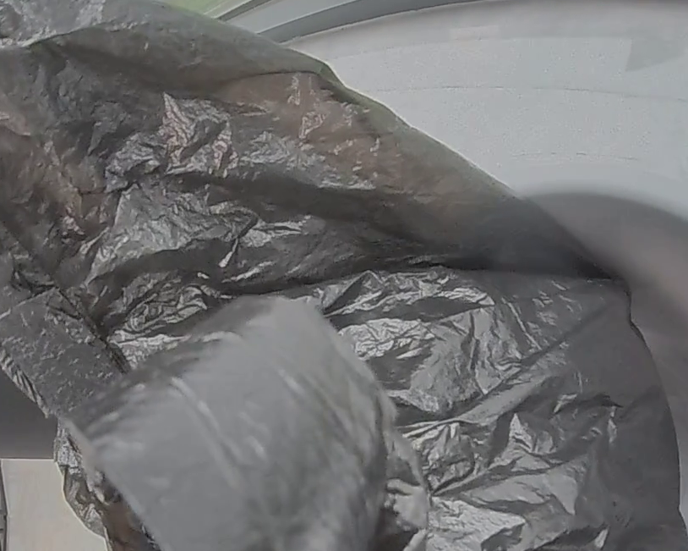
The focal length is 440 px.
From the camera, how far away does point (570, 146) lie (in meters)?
0.392

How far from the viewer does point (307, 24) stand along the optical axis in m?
0.686

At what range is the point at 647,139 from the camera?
34.5 cm

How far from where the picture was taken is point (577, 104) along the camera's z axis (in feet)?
1.294

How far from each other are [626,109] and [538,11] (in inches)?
6.42

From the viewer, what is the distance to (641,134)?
348mm

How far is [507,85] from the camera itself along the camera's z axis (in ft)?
1.480

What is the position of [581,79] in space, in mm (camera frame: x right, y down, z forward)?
(230, -194, 396)

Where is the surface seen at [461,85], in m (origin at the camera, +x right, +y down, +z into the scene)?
(0.135, -0.217, 0.490)

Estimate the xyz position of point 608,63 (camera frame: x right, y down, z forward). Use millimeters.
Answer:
(252, -208, 381)

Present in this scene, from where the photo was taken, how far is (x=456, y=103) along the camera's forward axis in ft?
1.604

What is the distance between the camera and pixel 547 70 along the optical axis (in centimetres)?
42.3

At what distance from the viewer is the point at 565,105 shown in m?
0.403
